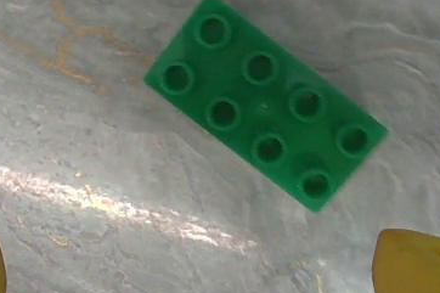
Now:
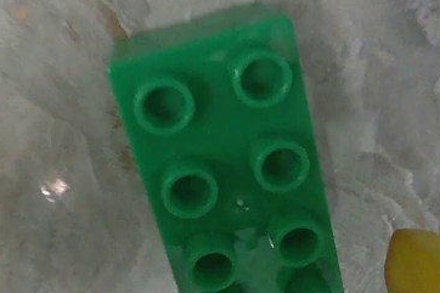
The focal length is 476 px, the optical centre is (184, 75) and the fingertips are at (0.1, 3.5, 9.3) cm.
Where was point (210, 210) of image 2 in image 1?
[241, 116]
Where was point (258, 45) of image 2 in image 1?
[201, 16]
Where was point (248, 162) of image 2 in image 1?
[243, 78]
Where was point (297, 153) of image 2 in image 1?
[264, 55]
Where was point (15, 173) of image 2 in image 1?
[155, 177]
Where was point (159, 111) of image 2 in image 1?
[178, 82]
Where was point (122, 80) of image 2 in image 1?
[152, 81]
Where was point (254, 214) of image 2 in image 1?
[276, 107]
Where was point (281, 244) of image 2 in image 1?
[298, 112]
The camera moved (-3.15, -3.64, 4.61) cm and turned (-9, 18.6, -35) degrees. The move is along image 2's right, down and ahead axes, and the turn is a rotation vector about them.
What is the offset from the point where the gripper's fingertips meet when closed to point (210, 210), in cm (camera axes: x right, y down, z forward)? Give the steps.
Same point in image 1: (241, 116)
Lens distortion: small
With the camera's turn undone = (241, 116) rotated by (9, -18.6, 35) degrees = (82, 24)
Shift in y = 24 − 210 = -186 px
Pixels from centre = 24 − 75 = -51 px
Depth = (focal length × move down − pixels from centre × move ahead) ÷ shift = (476 × (-3.64) − (-51) × 4.61) ÷ (-186) = (-1732.64 − (-235.11)) ÷ (-186) = -1497.53 ÷ (-186) = 8.1 cm
Right of the camera = (x − centre x) × depth ÷ focal length = (210 − 184) × 8.1 ÷ 476 = 0.4 cm
Down from the camera = (y − centre y) × depth ÷ focal length = (210 − 75) × 8.1 ÷ 476 = 2.3 cm
From the fingertips = (right, down, depth) − fingertips = (0.4, 2.3, 8.1) − (0.1, 3.5, 9.3) = (0.3, -1.2, -1.2) cm
Would closing now pinch that exact spot? maybe
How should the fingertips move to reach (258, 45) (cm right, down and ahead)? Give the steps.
Same point in image 1: (201, 16)
Lens distortion: small
With the camera's turn undone = (201, 16) rotated by (9, -18.6, 35) degrees = (107, -87)
Shift in x = 107 − 258 = -151 px
Pixels from centre = 107 − 184 = -77 px
Depth = (focal length × move right − pixels from centre × move ahead) ÷ shift = (476 × (-3.15) − (-77) × 4.61) ÷ (-151) = (-1499.4 − (-354.97)) ÷ (-151) = -1144.43 ÷ (-151) = 7.6 cm
Right of the camera = (x − centre x) × depth ÷ focal length = (258 − 184) × 7.6 ÷ 476 = 1.2 cm
Down from the camera = (y − centre y) × depth ÷ focal length = (45 − 75) × 7.6 ÷ 476 = -0.5 cm
From the fingertips = (right, down, depth) − fingertips = (1.2, -0.5, 7.6) − (0.1, 3.5, 9.3) = (1.1, -4.0, -1.7) cm
Would closing now pinch that exact spot? no
